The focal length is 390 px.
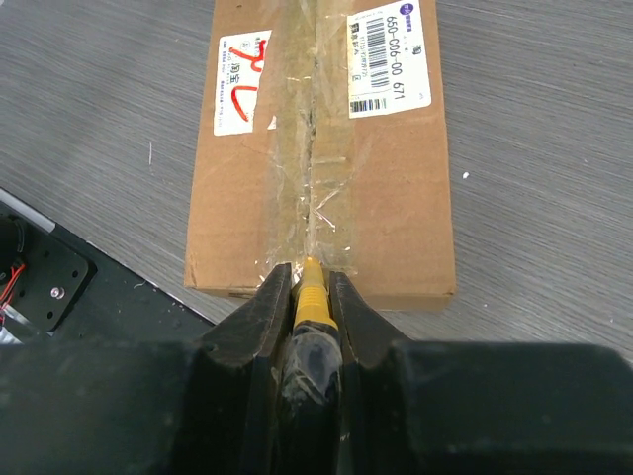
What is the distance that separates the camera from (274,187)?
0.729ft

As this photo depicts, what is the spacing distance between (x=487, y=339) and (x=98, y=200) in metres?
0.352

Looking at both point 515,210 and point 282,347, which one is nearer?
point 282,347

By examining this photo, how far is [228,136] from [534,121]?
0.224 meters

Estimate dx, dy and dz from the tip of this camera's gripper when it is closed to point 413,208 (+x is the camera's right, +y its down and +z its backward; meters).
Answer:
(0.052, -0.033, -0.051)

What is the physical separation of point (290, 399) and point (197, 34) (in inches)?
15.94

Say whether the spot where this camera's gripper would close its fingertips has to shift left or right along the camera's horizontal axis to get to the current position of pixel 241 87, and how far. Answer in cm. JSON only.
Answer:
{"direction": "left", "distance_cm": 4.5}

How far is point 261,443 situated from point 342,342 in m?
0.026

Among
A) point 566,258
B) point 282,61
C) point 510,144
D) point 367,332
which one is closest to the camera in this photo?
point 367,332

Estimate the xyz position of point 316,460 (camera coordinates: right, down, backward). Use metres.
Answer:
(0.000, 0.044, -0.075)

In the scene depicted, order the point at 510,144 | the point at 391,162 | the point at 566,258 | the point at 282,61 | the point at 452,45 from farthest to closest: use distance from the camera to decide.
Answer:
the point at 452,45 → the point at 510,144 → the point at 566,258 → the point at 282,61 → the point at 391,162

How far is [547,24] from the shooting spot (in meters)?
0.304

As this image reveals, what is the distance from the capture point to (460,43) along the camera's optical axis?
317mm

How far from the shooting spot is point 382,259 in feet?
0.669

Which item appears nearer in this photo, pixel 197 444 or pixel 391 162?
pixel 197 444

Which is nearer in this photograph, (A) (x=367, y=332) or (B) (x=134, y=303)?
(A) (x=367, y=332)

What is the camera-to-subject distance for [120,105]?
0.385 m

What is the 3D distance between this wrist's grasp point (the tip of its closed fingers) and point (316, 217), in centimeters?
6.9

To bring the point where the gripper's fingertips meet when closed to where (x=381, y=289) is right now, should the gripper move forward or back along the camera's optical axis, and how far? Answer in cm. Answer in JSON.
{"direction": "forward", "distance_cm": 5.3}

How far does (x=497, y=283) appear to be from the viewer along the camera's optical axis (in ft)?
0.871

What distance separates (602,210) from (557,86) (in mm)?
100

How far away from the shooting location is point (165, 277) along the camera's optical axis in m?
0.325

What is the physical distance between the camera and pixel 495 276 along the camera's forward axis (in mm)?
267

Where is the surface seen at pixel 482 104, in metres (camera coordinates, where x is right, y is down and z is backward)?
(0.128, -0.103, -0.300)

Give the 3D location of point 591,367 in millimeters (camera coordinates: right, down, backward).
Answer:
(24, 11, -33)

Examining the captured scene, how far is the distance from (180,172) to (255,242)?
17.1 centimetres

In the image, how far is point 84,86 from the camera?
0.402 metres
